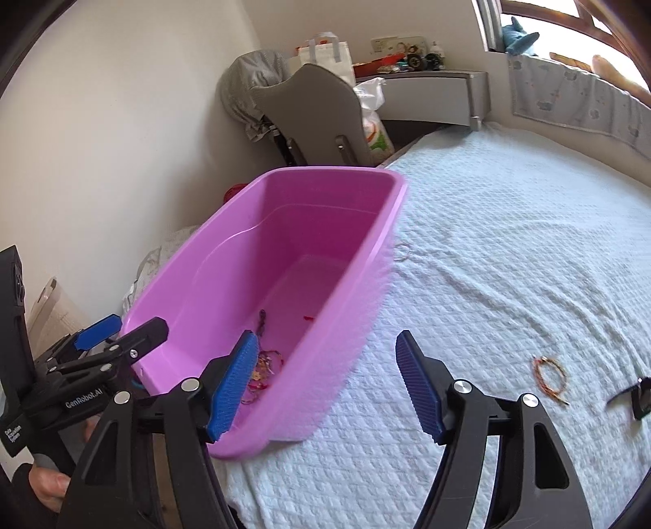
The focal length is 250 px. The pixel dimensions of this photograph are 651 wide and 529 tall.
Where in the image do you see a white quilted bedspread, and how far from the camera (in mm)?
(508,252), 374 mm

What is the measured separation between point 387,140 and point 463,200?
1.522 feet

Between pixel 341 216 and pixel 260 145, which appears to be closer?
pixel 341 216

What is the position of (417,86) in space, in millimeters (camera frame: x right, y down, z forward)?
(324, -686, 659)

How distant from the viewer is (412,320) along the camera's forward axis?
0.356 metres

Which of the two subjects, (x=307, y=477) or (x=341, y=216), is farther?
(x=341, y=216)

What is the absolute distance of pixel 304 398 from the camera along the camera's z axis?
20.3 cm

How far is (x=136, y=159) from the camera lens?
778 millimetres

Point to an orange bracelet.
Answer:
(551, 374)

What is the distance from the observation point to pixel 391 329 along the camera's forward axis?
1.171 ft

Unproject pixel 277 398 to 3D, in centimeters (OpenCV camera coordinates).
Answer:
(-3.2, 7.8, 14.6)

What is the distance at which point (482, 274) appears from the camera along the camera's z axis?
14.45 inches

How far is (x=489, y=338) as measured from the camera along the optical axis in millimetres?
296

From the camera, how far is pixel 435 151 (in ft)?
2.245

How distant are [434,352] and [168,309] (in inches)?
14.63

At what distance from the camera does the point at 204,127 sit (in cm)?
94.3

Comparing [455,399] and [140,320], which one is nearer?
[455,399]

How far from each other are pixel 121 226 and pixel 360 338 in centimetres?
114.2

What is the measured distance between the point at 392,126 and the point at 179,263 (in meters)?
0.972
